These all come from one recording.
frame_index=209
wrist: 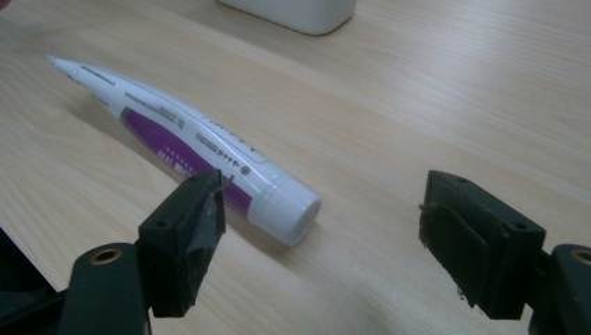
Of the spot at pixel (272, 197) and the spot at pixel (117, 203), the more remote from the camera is the spot at pixel (117, 203).
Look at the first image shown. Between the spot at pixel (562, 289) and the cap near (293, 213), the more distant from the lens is the cap near (293, 213).
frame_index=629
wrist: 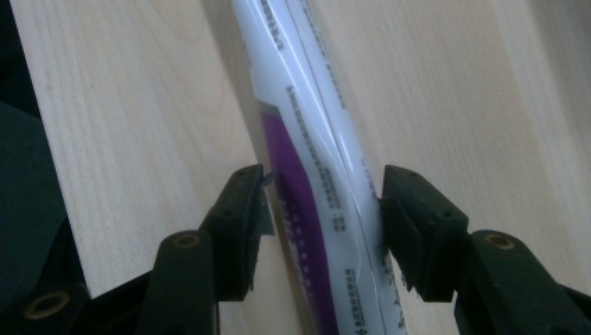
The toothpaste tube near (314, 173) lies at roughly 9.2cm from the camera.
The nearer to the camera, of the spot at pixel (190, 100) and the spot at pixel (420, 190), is the spot at pixel (420, 190).
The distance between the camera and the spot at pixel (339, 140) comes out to 8.9cm.
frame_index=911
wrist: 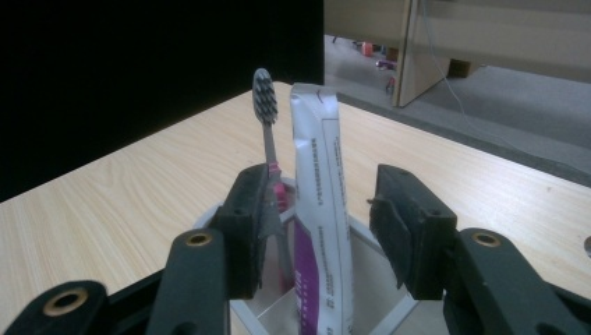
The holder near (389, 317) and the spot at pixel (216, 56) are 56.4cm apart.
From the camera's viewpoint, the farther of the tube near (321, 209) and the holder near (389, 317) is the tube.
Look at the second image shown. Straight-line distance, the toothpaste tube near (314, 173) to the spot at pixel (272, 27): 4.4cm.
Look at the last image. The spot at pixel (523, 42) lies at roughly 122.8cm from the camera.
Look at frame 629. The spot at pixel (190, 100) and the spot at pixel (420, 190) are 8.9cm apart.
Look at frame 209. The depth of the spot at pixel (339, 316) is 13.2cm.
